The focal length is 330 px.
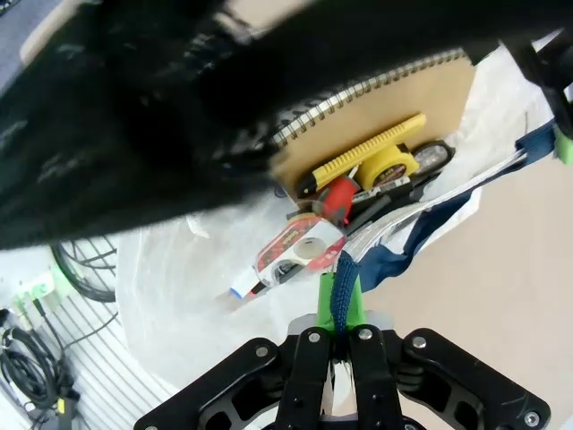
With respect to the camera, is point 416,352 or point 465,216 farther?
point 465,216

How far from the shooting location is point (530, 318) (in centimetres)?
37.1

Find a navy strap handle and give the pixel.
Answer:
(341, 300)

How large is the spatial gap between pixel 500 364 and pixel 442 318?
0.148 metres

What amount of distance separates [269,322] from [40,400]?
0.482m

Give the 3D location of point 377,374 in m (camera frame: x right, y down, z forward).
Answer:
(0.028, 0.044, 0.086)

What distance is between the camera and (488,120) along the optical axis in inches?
14.09

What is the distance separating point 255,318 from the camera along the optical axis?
0.387 metres

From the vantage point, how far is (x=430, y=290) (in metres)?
0.367

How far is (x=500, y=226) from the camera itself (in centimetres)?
36.4

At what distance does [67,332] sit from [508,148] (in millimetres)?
740

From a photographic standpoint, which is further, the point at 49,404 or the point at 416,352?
the point at 49,404

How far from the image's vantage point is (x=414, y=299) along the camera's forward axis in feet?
1.205

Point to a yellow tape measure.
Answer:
(393, 164)

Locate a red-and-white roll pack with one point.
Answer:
(291, 251)

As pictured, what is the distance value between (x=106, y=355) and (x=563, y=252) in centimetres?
75.1

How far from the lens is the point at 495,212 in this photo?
0.363m

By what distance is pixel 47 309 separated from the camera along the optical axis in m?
0.447

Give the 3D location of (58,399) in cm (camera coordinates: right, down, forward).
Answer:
(-40.5, 31.8, 43.1)
